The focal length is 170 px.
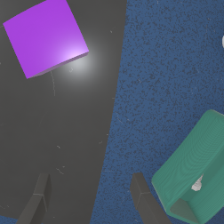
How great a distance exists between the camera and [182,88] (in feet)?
0.64

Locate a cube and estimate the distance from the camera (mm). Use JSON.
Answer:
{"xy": [45, 36], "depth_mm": 109}

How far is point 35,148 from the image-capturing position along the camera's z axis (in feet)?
0.61

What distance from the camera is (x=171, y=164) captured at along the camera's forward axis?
21.1cm

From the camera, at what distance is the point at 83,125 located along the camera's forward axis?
18.8 cm

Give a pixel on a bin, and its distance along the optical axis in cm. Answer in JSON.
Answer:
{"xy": [195, 164], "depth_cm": 17.7}

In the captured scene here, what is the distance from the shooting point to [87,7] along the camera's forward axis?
0.502 ft

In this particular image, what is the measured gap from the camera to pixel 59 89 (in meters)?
0.17

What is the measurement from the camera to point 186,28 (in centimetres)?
17.6

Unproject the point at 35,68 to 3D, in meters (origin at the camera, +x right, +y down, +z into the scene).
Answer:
(-0.057, -0.034, 0.114)

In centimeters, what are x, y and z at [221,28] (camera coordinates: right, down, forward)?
(15.8, -12.0, 18.2)

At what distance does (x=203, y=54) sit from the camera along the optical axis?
189 millimetres
